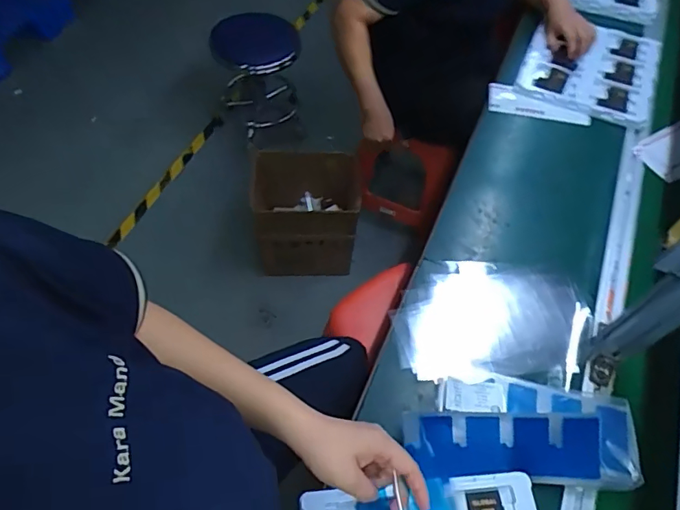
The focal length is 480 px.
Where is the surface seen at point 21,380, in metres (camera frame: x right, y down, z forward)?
(-0.148, 0.058, 0.224)

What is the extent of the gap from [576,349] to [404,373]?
261 mm

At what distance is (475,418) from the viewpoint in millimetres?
651

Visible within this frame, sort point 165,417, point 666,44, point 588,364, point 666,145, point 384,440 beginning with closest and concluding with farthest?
1. point 165,417
2. point 384,440
3. point 588,364
4. point 666,145
5. point 666,44

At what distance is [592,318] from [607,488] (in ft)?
0.83

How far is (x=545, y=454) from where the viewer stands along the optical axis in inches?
24.96

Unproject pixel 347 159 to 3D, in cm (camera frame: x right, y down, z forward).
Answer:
(2.2, -28.8, 145.9)

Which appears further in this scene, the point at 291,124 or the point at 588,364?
the point at 291,124

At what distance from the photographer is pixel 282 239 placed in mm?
1452

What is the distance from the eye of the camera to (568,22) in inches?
44.98

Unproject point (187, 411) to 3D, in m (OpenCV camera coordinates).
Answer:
(-0.099, 0.102, 0.314)

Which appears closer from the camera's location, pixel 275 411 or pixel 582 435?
pixel 275 411

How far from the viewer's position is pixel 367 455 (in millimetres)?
447

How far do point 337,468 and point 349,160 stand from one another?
1125mm

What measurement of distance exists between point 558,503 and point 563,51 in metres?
0.96

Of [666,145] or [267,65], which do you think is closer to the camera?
[666,145]

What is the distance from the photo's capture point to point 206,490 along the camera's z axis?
287 millimetres

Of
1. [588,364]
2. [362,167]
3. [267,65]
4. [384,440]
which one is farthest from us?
[267,65]

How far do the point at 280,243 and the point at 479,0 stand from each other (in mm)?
833

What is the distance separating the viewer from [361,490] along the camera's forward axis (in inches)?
17.54

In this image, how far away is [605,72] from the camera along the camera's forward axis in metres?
1.08

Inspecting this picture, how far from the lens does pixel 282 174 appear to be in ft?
5.01

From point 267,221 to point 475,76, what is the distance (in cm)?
72.0
